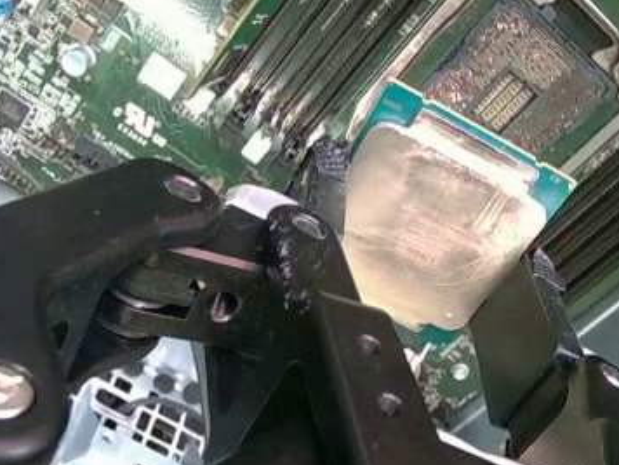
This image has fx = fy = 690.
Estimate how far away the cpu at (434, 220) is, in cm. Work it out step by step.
True size ≈ 4.1 cm
Opposite edges: (349, 170), (511, 265)
Apparent size = √((511 − 349)² + (265 − 170)²) = 188 px
Distance from the camera = focal length × true size / apparent size = 690 × 4.1 / 188 = 15.0 cm
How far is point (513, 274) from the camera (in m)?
0.149
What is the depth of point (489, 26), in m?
0.220
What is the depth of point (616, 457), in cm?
9.3
